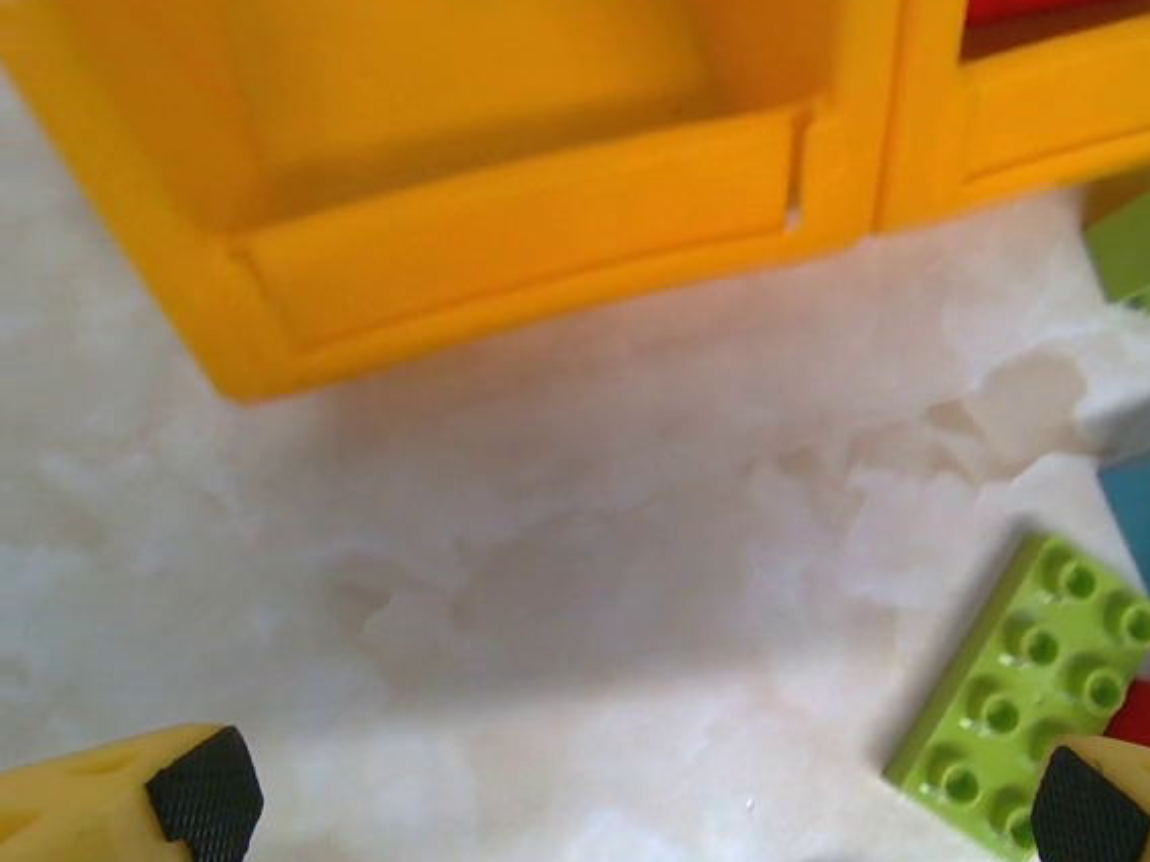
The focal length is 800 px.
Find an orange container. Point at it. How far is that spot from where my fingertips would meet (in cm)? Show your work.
Where the fingertips would meet: pixel (642, 772), depth ~ 9.4 cm
Orange container: pixel (349, 181), depth ~ 16.7 cm
Forward = object depth - fingertip depth = 16.7 - 9.4 = 7.3 cm
Right of the fingertips ~ -6.1 cm
Down from the fingertips ~ -9.7 cm
Total distance = sqrt(forward**2 + right**2 + down**2) = sqrt(7.3**2 + (-6.1)**2 + (-9.7)**2) = 13.6 cm
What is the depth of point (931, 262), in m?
0.182
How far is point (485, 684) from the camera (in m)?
0.162
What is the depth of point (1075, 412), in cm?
18.2
